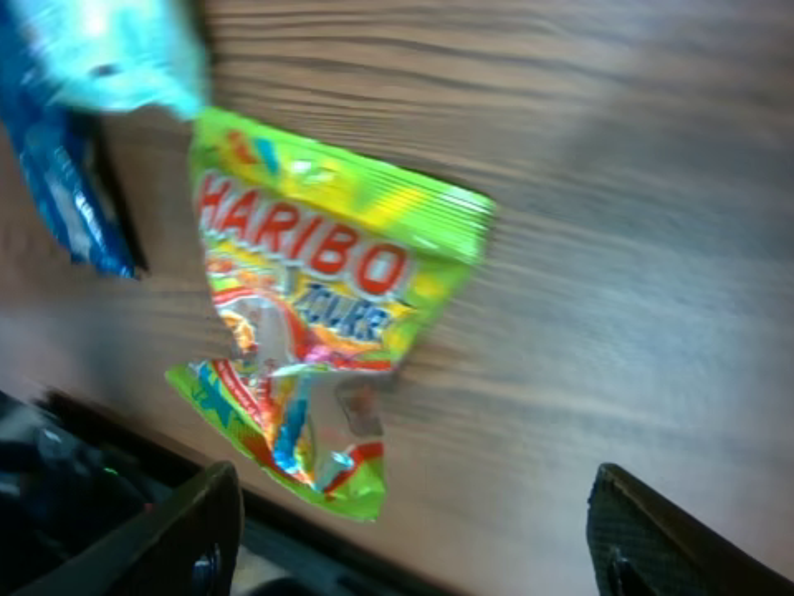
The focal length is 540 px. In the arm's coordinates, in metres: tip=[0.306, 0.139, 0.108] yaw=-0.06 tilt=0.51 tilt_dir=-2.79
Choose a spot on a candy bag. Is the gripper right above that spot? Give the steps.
Candy bag: pixel (341, 237)
Going straight down, the gripper lands at: (575, 217)
Error right in the picture ≈ -0.086 m
Error up in the picture ≈ -0.023 m
Picture right, in the arm's axes = (cos(yaw), sin(yaw)) = (cos(-0.06), sin(-0.06)) = (0.998, -0.060)
Picture up, in the arm's axes = (-sin(yaw), cos(yaw)) = (0.060, 0.998)
Move = error right · picture right + error up · picture up = -0.086 · (0.998, -0.060) + (-0.023) · (0.060, 0.998) = (-0.087, -0.018) m
Goal = tip + move = (0.306, 0.139) + (-0.087, -0.018) = (0.219, 0.121) m
Distance to move = √((-0.087)² + (-0.018)²) = 0.089 m
Lined up (within 0.02 m)? 0.089 ≥ 0.02, so no
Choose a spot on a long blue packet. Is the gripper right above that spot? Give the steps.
Long blue packet: pixel (47, 129)
Going straight down, the gripper lands at: (575, 217)
Error right in the picture ≈ -0.247 m
Error up in the picture ≈ -0.001 m
Picture right, in the arm's axes = (cos(yaw), sin(yaw)) = (cos(-0.06), sin(-0.06)) = (0.998, -0.060)
Picture up, in the arm's axes = (-sin(yaw), cos(yaw)) = (0.060, 0.998)
Move = error right · picture right + error up · picture up = -0.247 · (0.998, -0.060) + (-0.001) · (0.060, 0.998) = (-0.247, 0.014) m
Goal = tip + move = (0.306, 0.139) + (-0.247, 0.014) = (0.059, 0.153) m
Distance to move = √((-0.247)² + 0.014²) = 0.247 m
Lined up (within 0.02 m)? 0.247 ≥ 0.02, so no
